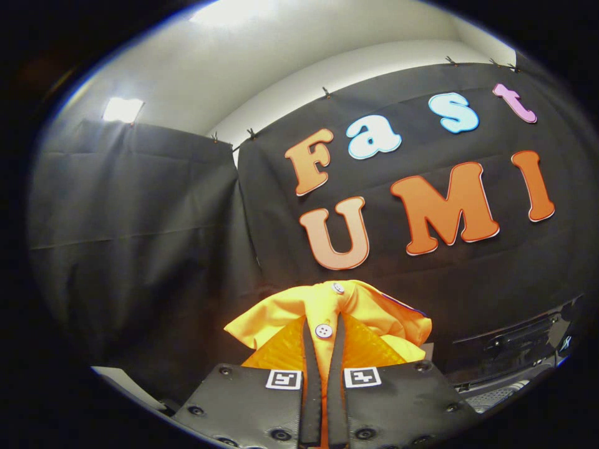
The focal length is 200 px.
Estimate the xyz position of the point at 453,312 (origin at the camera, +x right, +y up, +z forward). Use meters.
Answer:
(0.588, -0.391, 0.557)

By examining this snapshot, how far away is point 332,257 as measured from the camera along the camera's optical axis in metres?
0.916

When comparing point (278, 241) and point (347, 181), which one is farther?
point (278, 241)

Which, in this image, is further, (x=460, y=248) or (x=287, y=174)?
(x=287, y=174)

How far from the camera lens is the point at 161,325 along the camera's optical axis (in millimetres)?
716

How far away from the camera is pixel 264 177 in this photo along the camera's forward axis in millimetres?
1298

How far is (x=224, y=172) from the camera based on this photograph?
4.624ft

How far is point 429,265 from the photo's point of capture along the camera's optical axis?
0.644 metres

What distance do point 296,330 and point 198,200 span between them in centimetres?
125.6

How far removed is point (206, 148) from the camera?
4.363ft

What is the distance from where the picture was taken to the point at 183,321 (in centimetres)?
81.8

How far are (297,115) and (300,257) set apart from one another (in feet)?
3.451

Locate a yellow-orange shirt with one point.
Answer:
(355, 302)

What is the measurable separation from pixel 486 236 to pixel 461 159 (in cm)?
35.8

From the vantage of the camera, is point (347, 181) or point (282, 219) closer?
point (347, 181)

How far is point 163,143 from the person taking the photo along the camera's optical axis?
100.8 cm

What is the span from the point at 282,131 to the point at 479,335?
1699 mm

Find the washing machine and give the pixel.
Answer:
(518, 350)

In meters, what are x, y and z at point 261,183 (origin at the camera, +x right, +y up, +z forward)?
(-0.255, 0.311, 1.303)

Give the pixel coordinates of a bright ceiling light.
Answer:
(122,110)
